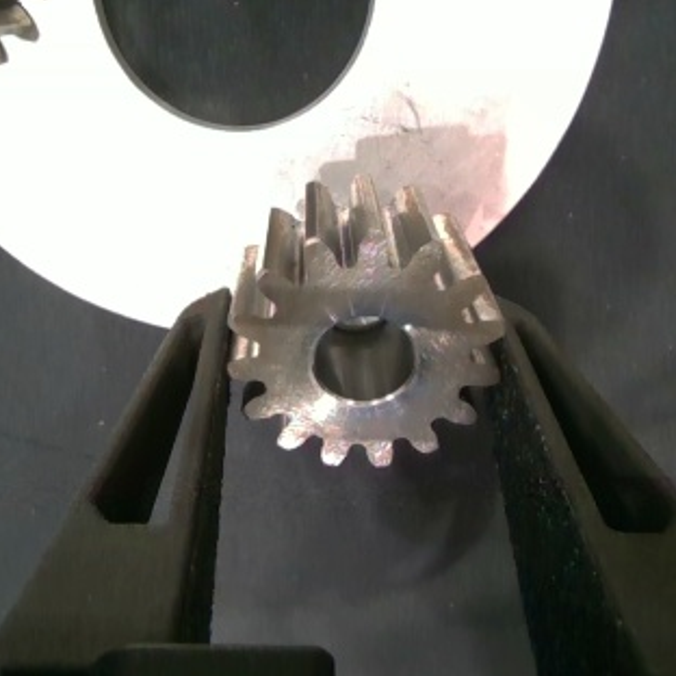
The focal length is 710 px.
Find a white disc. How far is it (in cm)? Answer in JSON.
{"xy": [469, 79], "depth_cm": 13.7}
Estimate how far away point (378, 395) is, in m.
0.111
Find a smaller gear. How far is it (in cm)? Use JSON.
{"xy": [360, 360], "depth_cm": 11.2}
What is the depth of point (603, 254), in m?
0.158
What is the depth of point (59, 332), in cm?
15.9
